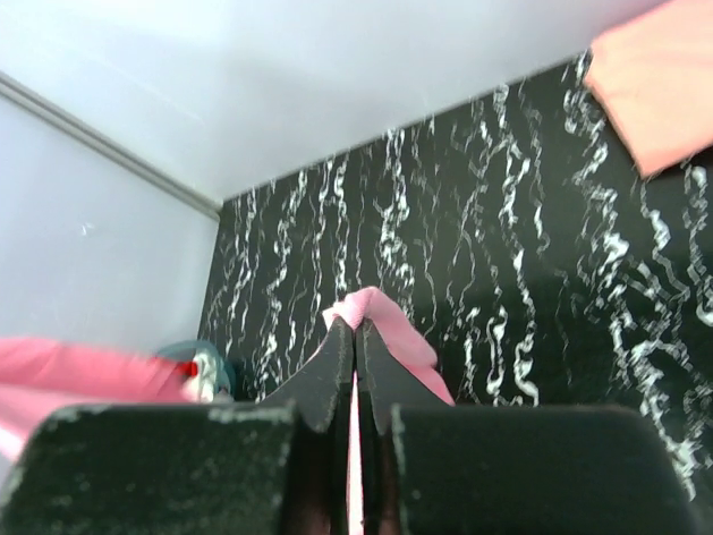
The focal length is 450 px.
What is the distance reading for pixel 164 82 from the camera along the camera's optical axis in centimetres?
79.1

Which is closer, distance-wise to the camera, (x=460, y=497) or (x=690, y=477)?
(x=460, y=497)

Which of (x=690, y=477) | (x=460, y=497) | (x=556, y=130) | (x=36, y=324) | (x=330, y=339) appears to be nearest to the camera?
(x=460, y=497)

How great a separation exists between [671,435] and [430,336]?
0.318 m

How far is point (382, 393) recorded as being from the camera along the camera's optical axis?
8.4 centimetres

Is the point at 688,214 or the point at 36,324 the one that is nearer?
the point at 688,214

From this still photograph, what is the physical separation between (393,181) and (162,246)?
56.2 cm

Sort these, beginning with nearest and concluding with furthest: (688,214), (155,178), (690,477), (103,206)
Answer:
1. (690,477)
2. (688,214)
3. (103,206)
4. (155,178)

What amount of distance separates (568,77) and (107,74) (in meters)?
0.783

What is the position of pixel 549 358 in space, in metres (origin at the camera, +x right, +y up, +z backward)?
(0.250, -0.118, -0.571)

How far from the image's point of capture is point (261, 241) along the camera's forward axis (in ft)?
3.276

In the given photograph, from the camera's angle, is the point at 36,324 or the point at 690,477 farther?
the point at 36,324

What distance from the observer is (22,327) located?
76.0cm

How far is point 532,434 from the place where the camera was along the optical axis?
3.3 centimetres

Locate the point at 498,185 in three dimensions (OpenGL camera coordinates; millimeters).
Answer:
(228, 132, -712)

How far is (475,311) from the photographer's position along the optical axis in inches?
25.68

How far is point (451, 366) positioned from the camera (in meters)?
0.641

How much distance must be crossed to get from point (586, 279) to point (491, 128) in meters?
0.321

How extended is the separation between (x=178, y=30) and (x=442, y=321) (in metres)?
0.612

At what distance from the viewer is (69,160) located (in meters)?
0.882

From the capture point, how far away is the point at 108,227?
925 mm

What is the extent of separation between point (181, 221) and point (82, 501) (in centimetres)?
113.9

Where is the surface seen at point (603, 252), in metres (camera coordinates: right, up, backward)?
(0.327, 0.020, -0.582)
